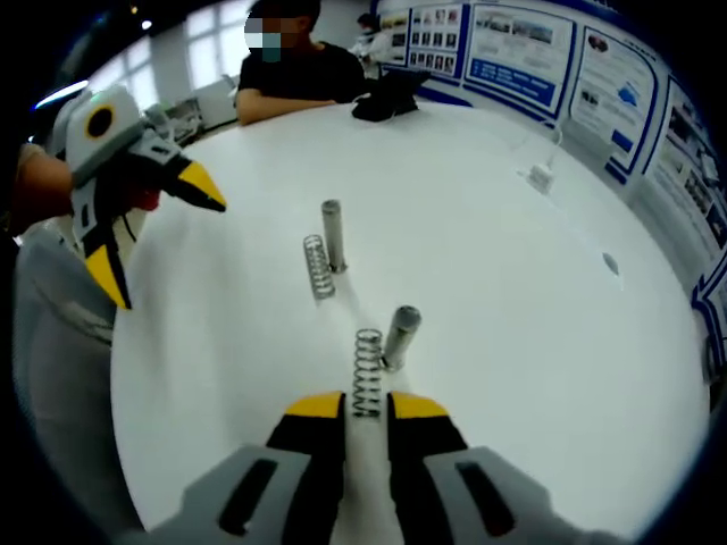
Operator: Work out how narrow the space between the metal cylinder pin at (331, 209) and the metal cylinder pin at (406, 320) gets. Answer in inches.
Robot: 3 inches
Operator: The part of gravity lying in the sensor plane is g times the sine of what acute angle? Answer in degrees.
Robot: 38°
